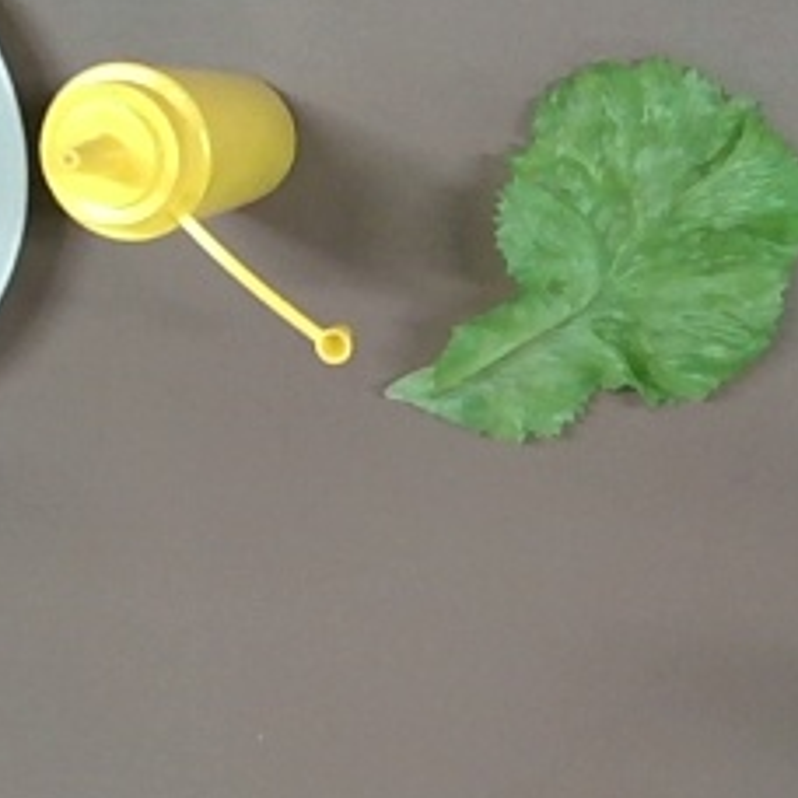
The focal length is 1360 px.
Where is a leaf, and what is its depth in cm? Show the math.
Position in the image: (663, 211)
Endpoints: (542, 435), (722, 91)
Span in the image = √((722 − 542)² + (435 − 91)²) = 388 px
Actual span ≈ 14.1 cm
Distance from the camera = focal length × actual span / span in the image = 1360 × 14.1 / 388 = 49.4 cm
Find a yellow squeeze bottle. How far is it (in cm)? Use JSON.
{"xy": [148, 148], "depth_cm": 35.9}
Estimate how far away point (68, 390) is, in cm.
53.8
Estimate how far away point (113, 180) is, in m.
0.359
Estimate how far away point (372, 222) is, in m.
0.510
